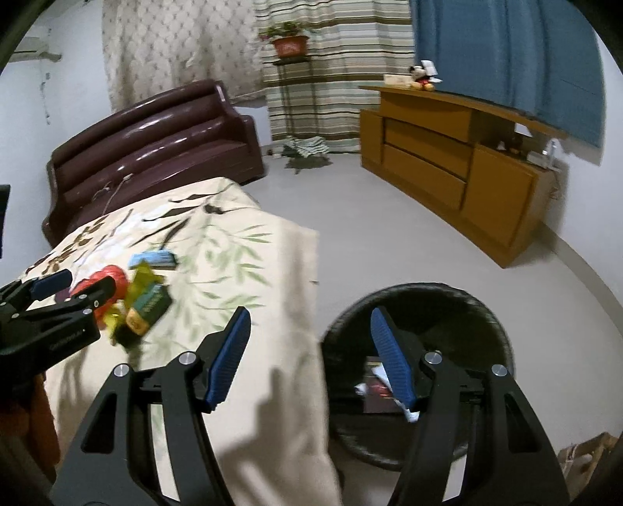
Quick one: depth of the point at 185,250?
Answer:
Its depth is about 25.3 centimeters.
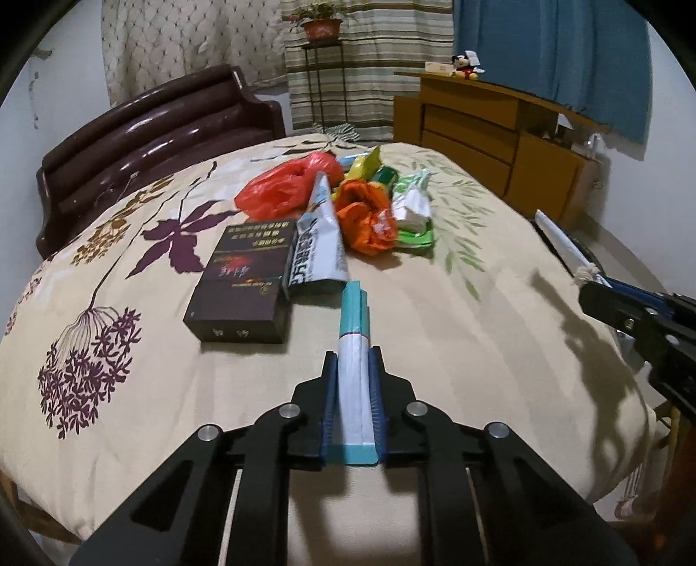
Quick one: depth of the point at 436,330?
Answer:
Its depth is about 13.7 centimeters.
